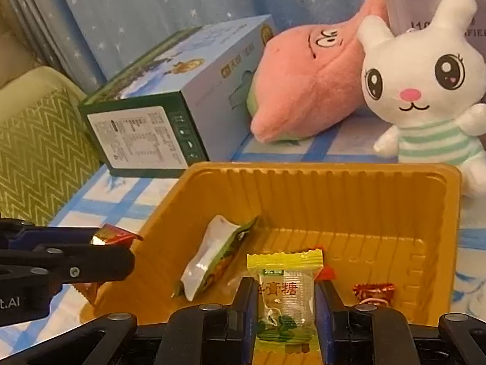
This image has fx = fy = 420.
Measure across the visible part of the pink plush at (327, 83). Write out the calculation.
Real size ≈ 12.8 cm
Opposite edges: (302, 26), (343, 119)
Size in pixels = √((343 − 302)² + (119 − 26)²) = 102 px
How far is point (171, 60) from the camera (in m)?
0.56
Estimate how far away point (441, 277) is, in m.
0.25
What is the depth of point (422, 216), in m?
0.34
